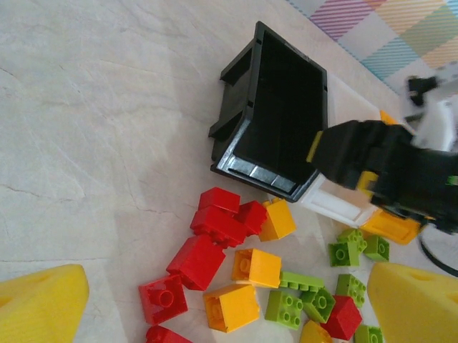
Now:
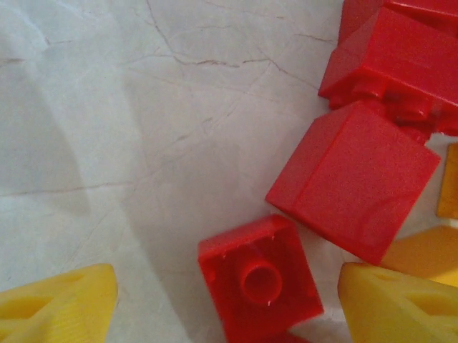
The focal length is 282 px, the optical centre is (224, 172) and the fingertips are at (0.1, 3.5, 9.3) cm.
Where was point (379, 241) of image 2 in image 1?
[206, 283]
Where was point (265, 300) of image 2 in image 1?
[167, 305]
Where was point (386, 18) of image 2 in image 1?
[211, 209]
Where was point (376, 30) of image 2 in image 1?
[208, 212]
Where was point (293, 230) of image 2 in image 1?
[179, 277]
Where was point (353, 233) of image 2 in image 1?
[197, 279]
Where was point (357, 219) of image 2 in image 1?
[199, 275]
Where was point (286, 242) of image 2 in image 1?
[176, 283]
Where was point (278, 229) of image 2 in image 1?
[173, 277]
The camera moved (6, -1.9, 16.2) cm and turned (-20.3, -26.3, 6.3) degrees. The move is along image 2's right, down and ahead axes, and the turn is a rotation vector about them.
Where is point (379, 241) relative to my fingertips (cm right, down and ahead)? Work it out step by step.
In image 1: (206, 283)
Lens distortion: small
Without the rotation = (206, 283) rotated by (20.3, 26.3, -6.3) degrees = (346, 175)
Shift in y = 175 - 241 = -66 px
Pixels from centre = 175 - 172 = 3 px
Depth = (focal length * move down - pixels from centre * move ahead) / shift = (282 * (-1.9) - 3 * 16.2) / (-66) = (-535.8 - 48.6) / (-66) = -584.4 / (-66) = 8.9 cm
Right of the camera = (x - centre x) * depth / focal length = (379 - 224) * 8.9 / 282 = 4.9 cm
Down from the camera = (y - centre y) * depth / focal length = (241 - 172) * 8.9 / 282 = 2.2 cm
From the fingertips = (right, down, depth) - fingertips = (4.9, 2.2, 8.9) - (0.1, 3.5, 9.3) = (4.8, -1.3, -0.4) cm
Between the fingers? maybe
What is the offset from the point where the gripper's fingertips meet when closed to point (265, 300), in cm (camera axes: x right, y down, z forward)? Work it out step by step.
In image 1: (167, 305)
Lens distortion: small
Without the rotation = (167, 305) rotated by (20.3, 26.3, -6.3) degrees = (308, 195)
Shift in y = 195 - 300 = -105 px
Pixels from centre = 195 - 172 = 23 px
Depth = (focal length * move down - pixels from centre * move ahead) / shift = (282 * (-1.9) - 23 * 16.2) / (-105) = (-535.8 - 372.6) / (-105) = -908.4 / (-105) = 8.7 cm
Right of the camera = (x - centre x) * depth / focal length = (265 - 224) * 8.7 / 282 = 1.3 cm
Down from the camera = (y - centre y) * depth / focal length = (300 - 172) * 8.7 / 282 = 3.9 cm
From the fingertips = (right, down, depth) - fingertips = (1.3, 3.9, 8.7) - (0.1, 3.5, 9.3) = (1.2, 0.4, -0.6) cm
Between the fingers? yes
